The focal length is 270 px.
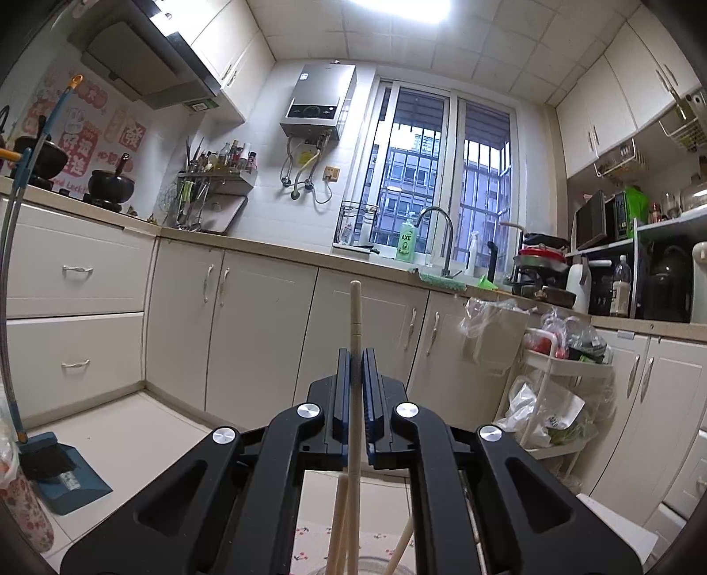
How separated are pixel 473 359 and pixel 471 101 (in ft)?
6.034

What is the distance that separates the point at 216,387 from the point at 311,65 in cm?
188.5

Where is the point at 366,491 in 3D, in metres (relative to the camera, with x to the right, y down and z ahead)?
(0.050, 0.723, 0.774)

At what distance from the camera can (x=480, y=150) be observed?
154.8cm

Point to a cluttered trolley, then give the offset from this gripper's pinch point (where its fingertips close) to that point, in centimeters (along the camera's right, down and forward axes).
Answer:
[561, 376], offset (61.6, 22.5, 46.2)

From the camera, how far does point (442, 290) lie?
33.48 inches

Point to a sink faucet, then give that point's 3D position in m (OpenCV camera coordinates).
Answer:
[450,240], at (0.491, -0.235, 1.285)

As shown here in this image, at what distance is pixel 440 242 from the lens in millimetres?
1458

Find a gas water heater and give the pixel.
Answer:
(318, 102)

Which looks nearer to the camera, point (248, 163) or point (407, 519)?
point (407, 519)

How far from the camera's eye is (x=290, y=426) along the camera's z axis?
2.80 inches

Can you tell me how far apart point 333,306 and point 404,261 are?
2.238ft

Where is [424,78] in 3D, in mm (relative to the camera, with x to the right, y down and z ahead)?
(529, -1521, 1498)

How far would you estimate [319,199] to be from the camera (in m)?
1.463

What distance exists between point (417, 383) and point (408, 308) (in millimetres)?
254

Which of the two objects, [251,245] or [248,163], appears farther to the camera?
[248,163]

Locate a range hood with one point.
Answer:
(146, 61)

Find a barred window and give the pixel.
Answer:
(442, 176)

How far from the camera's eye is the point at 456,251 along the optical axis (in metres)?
1.481

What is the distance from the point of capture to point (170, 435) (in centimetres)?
76.1

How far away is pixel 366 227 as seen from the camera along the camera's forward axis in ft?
4.941

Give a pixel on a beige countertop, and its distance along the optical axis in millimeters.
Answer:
(283, 249), 907 millimeters

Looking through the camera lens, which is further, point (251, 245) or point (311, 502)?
point (251, 245)
